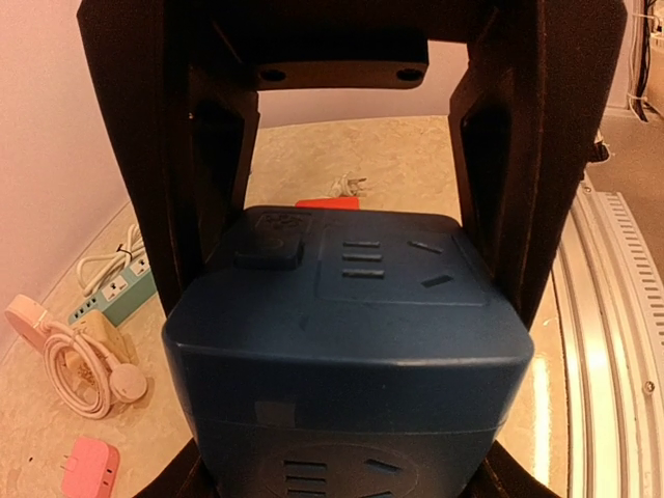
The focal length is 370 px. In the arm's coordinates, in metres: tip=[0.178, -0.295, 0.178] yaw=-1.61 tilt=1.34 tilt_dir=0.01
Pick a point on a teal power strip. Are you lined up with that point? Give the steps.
Teal power strip: at (130, 289)
Going straight down, the gripper lands at: (337, 430)
Error right in the image ~ -0.282 m
Error up in the image ~ 0.237 m
Image right, in the arm's axes = (cos(yaw), sin(yaw)) = (cos(-1.61), sin(-1.61)) = (-0.039, -0.999)
Image up, in the arm's axes = (-sin(yaw), cos(yaw)) = (0.999, -0.039)
Move = error right * image right + error up * image up = -0.282 * (-0.039, -0.999) + 0.237 * (0.999, -0.039) = (0.248, 0.272) m
Goal = tip + move = (0.178, -0.295) + (0.248, 0.272) = (0.426, -0.023) m
Length of the move = sqrt(0.248**2 + 0.272**2) = 0.368 m
Lined up (within 0.02 m)? 0.368 >= 0.02, so no
